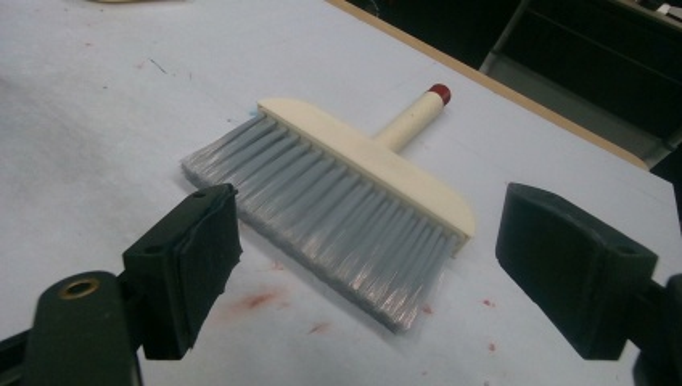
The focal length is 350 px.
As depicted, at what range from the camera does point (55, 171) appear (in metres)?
0.179

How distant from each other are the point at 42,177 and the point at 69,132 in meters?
0.037

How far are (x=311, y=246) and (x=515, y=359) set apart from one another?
118 mm

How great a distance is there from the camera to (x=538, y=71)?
144.4 cm

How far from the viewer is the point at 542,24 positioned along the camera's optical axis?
135.1 cm

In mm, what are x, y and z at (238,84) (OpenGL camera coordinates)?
(-81, 87, -280)

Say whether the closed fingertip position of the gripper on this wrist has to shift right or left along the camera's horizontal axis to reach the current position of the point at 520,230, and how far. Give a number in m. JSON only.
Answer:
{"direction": "right", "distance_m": 0.037}

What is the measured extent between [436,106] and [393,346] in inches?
8.30

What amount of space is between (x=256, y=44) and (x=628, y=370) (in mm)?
369

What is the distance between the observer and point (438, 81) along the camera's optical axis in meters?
0.392

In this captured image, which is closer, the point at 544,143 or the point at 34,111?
the point at 34,111

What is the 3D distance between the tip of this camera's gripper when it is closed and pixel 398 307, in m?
0.075

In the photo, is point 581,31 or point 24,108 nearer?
point 24,108

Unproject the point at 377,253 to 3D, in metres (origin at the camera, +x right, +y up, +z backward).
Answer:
(0.019, -0.032, -0.184)

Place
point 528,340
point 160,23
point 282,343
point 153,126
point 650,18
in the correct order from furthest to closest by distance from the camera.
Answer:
point 650,18
point 160,23
point 153,126
point 528,340
point 282,343

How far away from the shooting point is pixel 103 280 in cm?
6.3

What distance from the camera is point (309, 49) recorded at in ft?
1.181

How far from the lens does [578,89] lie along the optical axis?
4.567 ft

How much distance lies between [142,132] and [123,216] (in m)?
0.067

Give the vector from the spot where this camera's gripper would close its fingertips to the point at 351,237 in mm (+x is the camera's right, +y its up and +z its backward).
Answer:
(-3, -17, -74)

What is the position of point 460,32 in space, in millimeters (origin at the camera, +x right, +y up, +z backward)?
(550, 729, -1588)

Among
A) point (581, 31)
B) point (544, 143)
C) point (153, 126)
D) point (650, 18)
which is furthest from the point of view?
point (581, 31)

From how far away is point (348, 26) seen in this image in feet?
1.427

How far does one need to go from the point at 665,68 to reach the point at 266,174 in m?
1.597

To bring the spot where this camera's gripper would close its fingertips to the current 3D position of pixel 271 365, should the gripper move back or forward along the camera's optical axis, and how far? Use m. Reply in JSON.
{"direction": "forward", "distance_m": 0.031}

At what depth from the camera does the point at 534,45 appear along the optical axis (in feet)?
4.603

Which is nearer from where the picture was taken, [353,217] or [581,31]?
[353,217]
